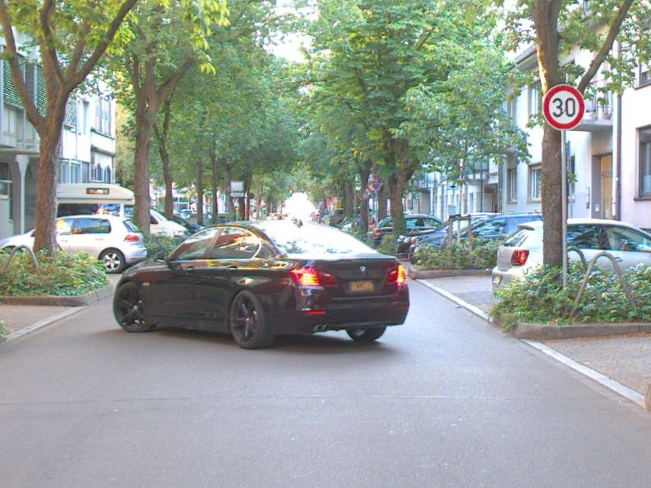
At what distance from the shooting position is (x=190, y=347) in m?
14.1

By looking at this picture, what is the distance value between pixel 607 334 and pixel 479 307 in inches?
192

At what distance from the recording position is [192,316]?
1481 cm

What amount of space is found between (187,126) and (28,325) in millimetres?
29961

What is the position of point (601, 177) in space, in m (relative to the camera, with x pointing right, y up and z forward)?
(9.11, 2.09, 37.95)

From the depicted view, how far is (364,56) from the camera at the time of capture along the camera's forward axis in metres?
42.2

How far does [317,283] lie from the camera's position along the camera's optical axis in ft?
42.9

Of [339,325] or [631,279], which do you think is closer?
[339,325]

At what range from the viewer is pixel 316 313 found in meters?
13.0

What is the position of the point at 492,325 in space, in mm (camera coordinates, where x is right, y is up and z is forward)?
(2421, -1133, 16875)

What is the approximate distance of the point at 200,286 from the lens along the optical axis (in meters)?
14.6

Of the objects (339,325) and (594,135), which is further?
(594,135)

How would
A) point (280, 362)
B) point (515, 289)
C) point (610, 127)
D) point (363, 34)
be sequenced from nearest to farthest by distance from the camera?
point (280, 362)
point (515, 289)
point (610, 127)
point (363, 34)

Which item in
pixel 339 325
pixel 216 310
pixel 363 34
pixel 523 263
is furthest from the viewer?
pixel 363 34

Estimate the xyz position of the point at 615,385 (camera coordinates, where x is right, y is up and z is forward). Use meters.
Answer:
(2.70, -1.26, 10.73)

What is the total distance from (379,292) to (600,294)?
3.76 meters

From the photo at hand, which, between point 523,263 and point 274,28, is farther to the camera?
point 274,28

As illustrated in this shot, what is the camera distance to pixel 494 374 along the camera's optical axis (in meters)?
11.5

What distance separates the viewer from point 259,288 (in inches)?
533

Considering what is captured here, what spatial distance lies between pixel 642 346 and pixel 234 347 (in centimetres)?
479

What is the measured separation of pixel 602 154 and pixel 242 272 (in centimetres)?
2646

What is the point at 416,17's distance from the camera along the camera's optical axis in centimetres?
4173

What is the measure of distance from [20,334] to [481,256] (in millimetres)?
15400
